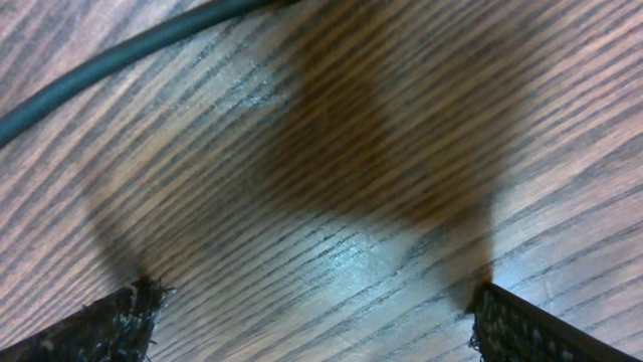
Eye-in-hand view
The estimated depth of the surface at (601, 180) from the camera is 3.1 in.
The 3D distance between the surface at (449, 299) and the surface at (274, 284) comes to 2.0 in.
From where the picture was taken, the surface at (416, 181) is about 3.1 in away.
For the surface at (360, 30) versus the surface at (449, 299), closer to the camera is the surface at (360, 30).
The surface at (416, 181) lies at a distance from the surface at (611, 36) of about 1.9 in.
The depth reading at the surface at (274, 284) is 3.7 in.
